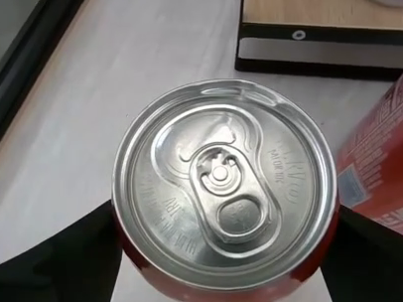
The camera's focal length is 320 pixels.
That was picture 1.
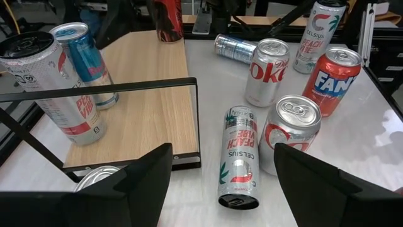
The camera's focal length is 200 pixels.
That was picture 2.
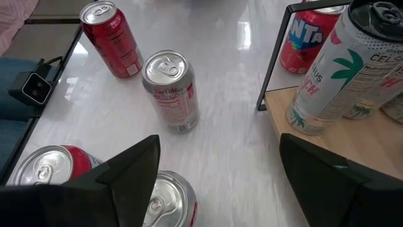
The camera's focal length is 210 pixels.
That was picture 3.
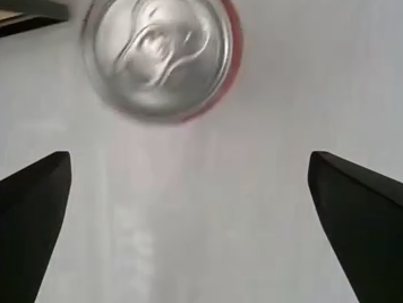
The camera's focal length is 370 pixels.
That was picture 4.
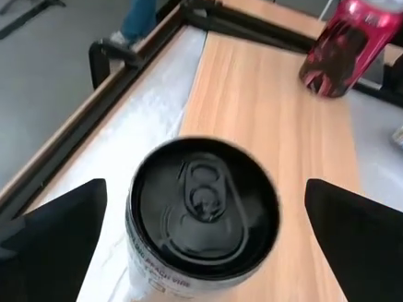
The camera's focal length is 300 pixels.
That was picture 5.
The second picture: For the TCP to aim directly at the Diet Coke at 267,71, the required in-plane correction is 99 millimeters right and 8 millimeters up.
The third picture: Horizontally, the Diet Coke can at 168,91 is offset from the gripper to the left.
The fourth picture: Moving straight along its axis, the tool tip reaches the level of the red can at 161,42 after 26 millimeters.
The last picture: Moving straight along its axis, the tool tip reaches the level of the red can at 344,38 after 235 millimeters.
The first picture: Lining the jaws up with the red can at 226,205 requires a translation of 1 millimeter right and 17 millimeters up.
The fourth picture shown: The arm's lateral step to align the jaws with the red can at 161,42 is 7 millimeters left.
